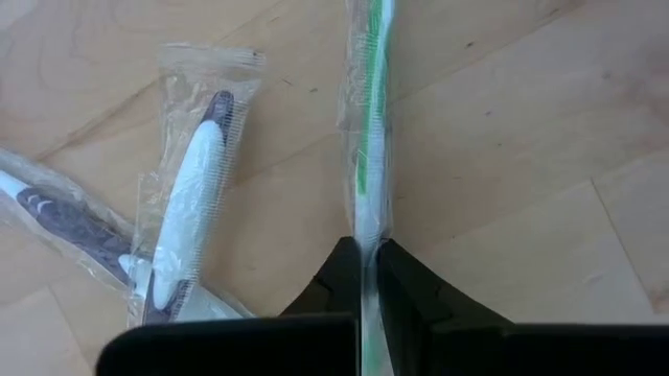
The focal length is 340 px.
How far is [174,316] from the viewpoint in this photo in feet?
0.353

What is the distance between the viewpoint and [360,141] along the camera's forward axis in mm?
105

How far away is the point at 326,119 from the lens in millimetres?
108

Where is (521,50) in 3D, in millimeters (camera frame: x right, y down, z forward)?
(52, -40, 96)

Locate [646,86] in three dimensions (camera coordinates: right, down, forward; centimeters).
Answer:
(8.4, -2.9, 9.1)

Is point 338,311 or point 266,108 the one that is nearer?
point 338,311

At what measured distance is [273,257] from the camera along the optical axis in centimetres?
11.7

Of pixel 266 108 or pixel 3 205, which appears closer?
pixel 266 108

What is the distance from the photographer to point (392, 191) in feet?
0.351

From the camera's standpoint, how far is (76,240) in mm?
125

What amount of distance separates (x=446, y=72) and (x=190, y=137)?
0.085 m

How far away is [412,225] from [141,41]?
0.112 metres

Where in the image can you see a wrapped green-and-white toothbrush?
[368, 136]

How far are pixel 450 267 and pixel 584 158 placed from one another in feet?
0.163

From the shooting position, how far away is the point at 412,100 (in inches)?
4.04

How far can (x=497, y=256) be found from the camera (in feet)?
0.339

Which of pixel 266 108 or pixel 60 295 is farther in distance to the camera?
pixel 60 295

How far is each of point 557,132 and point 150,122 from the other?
13.2 centimetres
